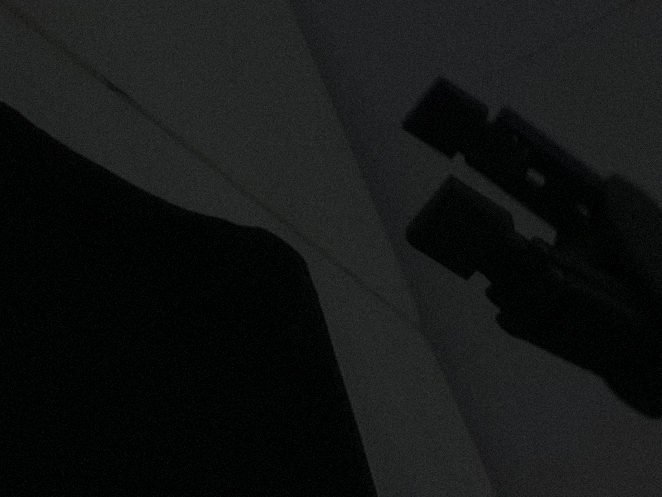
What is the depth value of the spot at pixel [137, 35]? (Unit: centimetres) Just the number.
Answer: 55.9
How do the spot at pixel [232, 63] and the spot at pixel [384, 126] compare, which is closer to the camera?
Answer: spot at pixel [232, 63]
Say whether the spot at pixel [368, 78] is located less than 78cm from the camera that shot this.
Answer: no
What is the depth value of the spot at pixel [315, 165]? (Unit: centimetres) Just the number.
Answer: 82.8
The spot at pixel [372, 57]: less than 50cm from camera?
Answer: no
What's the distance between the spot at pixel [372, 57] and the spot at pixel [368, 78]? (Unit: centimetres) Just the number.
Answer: 1.9
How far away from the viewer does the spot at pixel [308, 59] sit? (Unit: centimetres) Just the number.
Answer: 99.3
